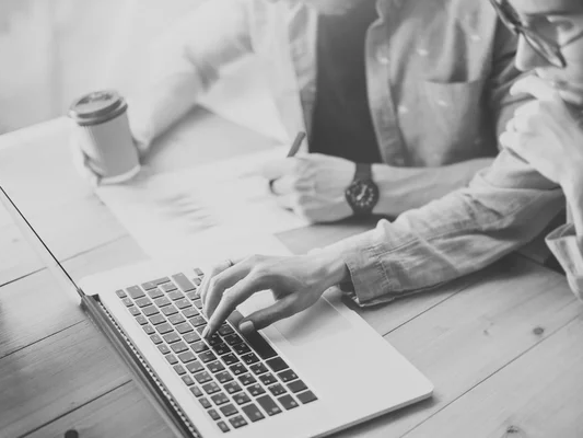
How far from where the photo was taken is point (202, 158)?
1.22 meters

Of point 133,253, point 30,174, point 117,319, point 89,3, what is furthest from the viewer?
point 89,3

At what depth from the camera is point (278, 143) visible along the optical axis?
4.17 ft

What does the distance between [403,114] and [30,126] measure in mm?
691

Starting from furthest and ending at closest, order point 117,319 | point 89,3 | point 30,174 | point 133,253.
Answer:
1. point 89,3
2. point 30,174
3. point 133,253
4. point 117,319

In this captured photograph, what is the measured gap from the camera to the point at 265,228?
3.48 ft

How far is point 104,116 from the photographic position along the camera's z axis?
113 cm

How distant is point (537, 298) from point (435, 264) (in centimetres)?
12

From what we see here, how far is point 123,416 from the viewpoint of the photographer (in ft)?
2.40

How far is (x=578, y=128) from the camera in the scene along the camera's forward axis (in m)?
0.76

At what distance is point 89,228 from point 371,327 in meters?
0.44

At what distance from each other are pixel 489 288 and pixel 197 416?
1.26 feet

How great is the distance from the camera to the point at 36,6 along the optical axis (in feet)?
4.89

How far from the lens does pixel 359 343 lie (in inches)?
32.5

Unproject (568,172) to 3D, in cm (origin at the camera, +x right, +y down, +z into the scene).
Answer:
(27, -4, 77)

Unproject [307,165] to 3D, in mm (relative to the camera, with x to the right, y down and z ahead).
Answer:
(23, -75, 1129)

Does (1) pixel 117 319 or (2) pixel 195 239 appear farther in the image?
(2) pixel 195 239

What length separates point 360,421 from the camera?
0.73m

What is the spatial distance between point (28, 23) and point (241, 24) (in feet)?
1.49

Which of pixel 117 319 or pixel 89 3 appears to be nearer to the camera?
pixel 117 319

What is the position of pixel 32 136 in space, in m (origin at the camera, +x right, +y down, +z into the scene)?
(-0.42, -0.13, 1.30)

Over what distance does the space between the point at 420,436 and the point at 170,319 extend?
0.97 ft

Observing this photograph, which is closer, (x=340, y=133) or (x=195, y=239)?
(x=195, y=239)
